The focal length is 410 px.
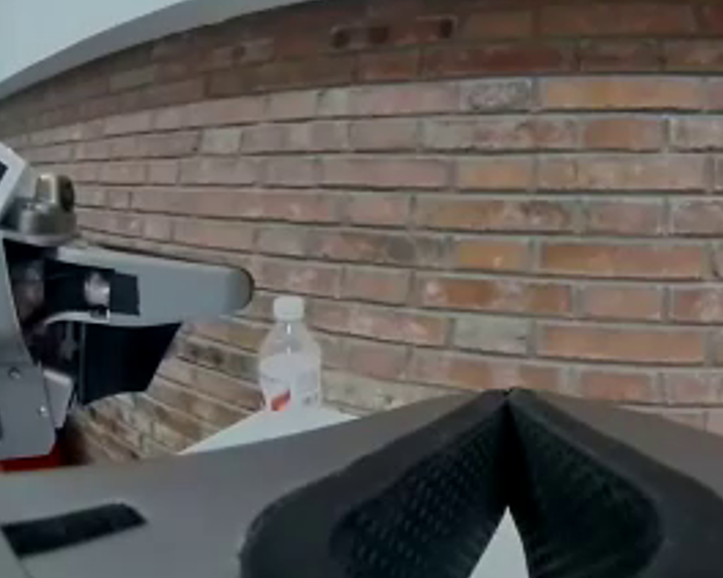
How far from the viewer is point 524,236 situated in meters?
0.538

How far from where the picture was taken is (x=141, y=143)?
95.5 centimetres

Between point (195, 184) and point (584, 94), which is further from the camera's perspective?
point (195, 184)

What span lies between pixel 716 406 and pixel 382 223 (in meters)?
0.562

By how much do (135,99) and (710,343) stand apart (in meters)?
1.274

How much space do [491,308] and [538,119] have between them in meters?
0.281

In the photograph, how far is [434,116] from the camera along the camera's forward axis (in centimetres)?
58.1

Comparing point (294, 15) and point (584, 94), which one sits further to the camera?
point (294, 15)

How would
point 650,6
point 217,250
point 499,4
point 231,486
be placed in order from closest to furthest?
point 231,486, point 650,6, point 499,4, point 217,250

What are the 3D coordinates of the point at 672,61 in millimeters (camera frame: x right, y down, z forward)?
(406, -299, 389)

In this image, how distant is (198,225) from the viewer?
0.863m

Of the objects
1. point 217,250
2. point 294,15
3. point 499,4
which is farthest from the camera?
point 217,250

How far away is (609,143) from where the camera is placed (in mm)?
457

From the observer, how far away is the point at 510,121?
1.715 ft

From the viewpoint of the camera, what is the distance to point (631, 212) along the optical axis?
45.7cm

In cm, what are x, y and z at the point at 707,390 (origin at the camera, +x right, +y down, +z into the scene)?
(44.7, 16.7, 43.8)

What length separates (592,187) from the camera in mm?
479

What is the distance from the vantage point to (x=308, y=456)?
8.9cm

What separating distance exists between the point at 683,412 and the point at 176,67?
116.9cm

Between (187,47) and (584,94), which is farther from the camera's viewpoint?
(187,47)

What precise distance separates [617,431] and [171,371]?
101.5 centimetres

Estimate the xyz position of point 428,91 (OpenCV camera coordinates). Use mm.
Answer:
(90, -298, 580)

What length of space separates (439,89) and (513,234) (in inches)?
9.86
